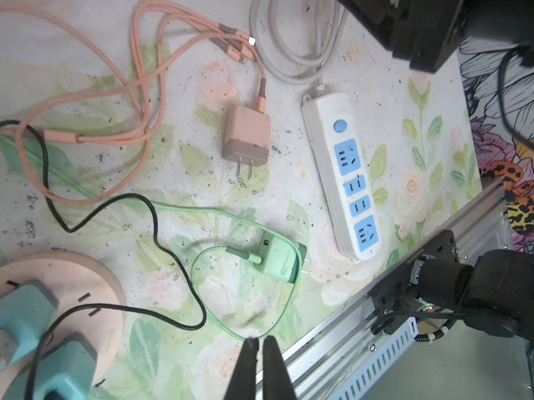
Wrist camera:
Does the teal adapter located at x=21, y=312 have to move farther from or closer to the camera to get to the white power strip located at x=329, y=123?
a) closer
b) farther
b
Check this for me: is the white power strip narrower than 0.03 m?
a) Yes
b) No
b
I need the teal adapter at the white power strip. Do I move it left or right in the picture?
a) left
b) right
b
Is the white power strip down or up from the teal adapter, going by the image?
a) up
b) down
a
